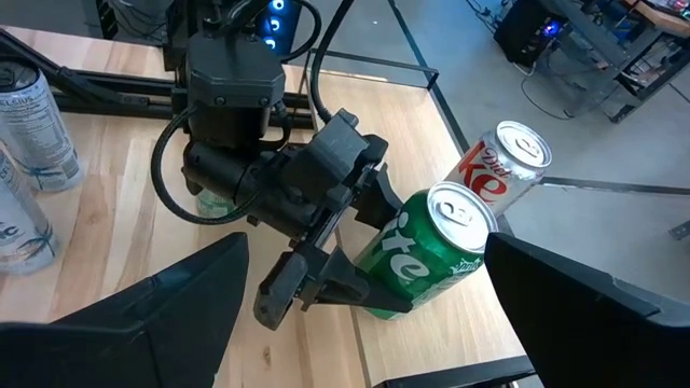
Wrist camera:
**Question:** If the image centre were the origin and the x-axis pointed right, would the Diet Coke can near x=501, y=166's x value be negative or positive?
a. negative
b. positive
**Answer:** b

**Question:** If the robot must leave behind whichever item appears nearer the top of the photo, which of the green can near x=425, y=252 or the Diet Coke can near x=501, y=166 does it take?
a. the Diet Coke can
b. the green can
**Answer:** b

